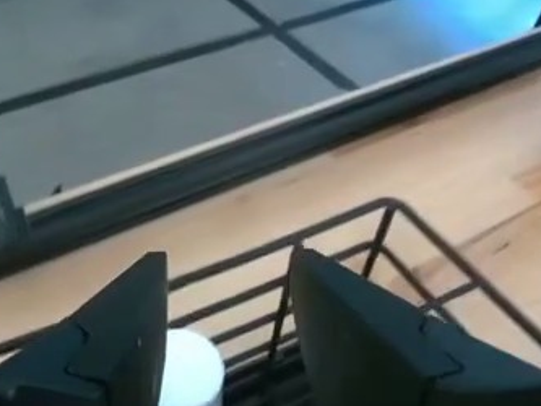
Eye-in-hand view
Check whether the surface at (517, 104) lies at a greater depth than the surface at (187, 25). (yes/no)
no
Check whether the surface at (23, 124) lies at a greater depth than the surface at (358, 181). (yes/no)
yes
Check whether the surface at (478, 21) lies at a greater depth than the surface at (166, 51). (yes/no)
yes
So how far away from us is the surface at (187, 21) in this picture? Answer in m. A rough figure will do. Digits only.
2.3
